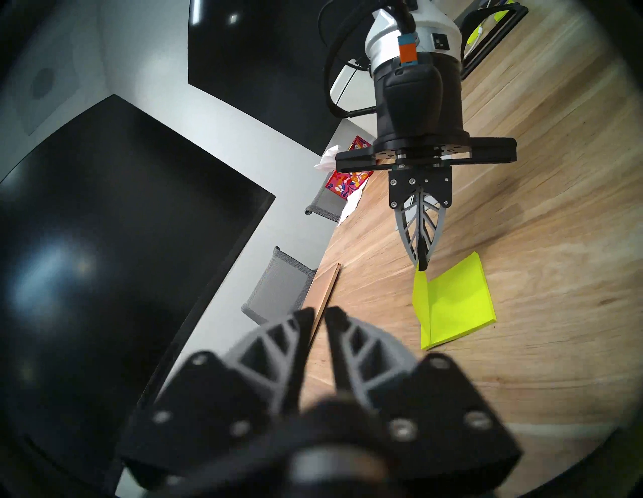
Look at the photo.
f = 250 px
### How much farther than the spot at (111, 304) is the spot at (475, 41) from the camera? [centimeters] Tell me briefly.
Roughly 26.4 cm.

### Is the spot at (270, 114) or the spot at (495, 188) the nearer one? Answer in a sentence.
That's the spot at (495, 188).

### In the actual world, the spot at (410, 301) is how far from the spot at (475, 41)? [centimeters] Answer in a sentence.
I'd say 70.5 cm.

